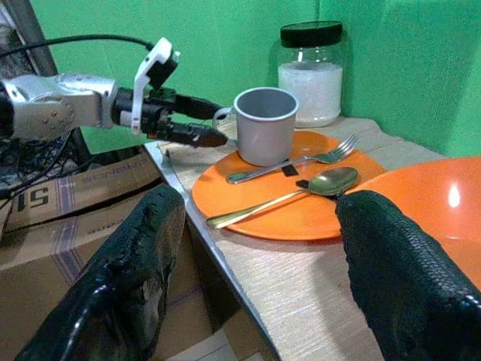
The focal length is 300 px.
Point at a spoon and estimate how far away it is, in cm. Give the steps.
Location: (331, 182)
Edge pixels: (207, 224), (358, 173)
Size in pixels = sqrt((358 - 207)**2 + (224 - 173)**2) = 159 px
Real size ~ 17.7 cm
Depth = focal length * real size / size in pixels = 300 * 17.7 / 159 = 33.4 cm
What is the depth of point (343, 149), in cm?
40.2
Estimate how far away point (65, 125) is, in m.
0.325
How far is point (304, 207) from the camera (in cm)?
31.7
